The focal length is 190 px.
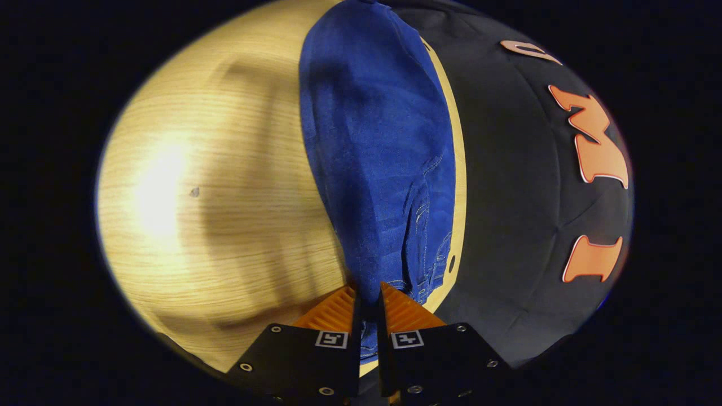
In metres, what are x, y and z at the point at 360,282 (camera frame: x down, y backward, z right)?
(0.060, -0.118, -0.001)

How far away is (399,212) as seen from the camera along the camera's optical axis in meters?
0.150

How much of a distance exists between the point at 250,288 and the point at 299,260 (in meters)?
0.035

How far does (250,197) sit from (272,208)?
0.014 metres

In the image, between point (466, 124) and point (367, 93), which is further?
point (466, 124)

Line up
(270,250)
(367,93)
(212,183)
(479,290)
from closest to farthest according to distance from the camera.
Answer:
(212,183), (270,250), (367,93), (479,290)

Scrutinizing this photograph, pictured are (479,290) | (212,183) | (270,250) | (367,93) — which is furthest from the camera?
(479,290)

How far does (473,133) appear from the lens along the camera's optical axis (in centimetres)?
41.9

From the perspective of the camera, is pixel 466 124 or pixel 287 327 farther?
pixel 466 124

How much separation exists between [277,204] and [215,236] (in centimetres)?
3.7

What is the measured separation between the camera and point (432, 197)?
0.683 feet

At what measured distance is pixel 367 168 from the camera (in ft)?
0.389

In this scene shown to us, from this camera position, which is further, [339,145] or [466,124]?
[466,124]

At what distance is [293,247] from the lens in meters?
0.092

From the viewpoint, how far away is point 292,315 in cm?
8.9

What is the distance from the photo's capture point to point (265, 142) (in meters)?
0.075

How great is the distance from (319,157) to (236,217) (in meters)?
0.057

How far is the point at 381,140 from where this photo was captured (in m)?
0.125

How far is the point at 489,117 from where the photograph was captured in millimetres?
364

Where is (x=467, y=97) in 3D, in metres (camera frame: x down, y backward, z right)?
(-0.399, -0.397, 0.338)

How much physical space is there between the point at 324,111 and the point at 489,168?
0.486m

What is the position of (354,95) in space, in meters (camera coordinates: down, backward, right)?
(-0.088, -0.102, -0.005)

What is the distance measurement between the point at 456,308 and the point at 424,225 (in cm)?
51.4
